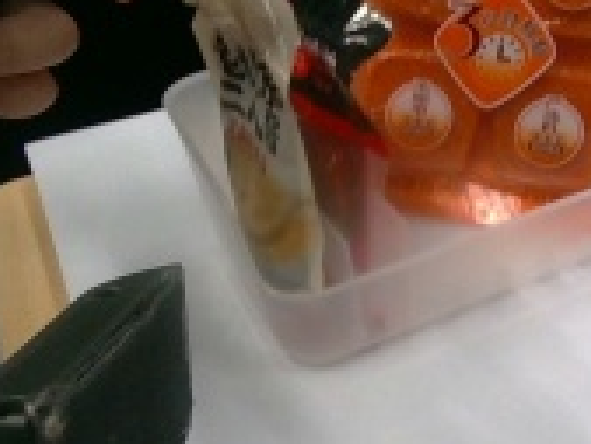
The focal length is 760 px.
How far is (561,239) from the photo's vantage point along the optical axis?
35.1cm

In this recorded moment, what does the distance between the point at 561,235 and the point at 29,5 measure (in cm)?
24.0

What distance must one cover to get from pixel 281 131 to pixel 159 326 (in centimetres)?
21.5

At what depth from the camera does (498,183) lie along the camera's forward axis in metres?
0.40

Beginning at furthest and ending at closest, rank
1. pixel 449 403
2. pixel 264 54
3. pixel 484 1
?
pixel 484 1 > pixel 449 403 > pixel 264 54

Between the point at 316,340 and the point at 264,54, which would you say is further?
the point at 316,340

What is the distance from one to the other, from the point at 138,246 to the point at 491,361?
8.46 inches

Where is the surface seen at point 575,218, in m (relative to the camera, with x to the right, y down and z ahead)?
(0.131, -0.002, 0.343)

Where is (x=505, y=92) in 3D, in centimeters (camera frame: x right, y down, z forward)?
(10.8, -6.6, 38.4)

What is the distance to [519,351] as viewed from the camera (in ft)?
1.09

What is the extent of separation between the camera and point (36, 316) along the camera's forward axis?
433 millimetres

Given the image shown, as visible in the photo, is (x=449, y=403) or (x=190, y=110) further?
(x=190, y=110)

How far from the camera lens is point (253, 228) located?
12.94 inches

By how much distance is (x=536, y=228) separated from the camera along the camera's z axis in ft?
1.11

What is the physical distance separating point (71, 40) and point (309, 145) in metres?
0.11

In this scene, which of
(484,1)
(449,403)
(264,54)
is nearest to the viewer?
(264,54)

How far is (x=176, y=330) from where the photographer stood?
8.9 centimetres

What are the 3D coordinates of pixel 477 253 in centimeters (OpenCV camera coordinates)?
(8.2, 1.4, 33.2)

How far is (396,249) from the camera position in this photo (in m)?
0.32

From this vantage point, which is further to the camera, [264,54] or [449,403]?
[449,403]

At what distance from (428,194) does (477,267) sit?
3.45 inches

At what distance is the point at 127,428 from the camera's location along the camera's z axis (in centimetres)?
7.6
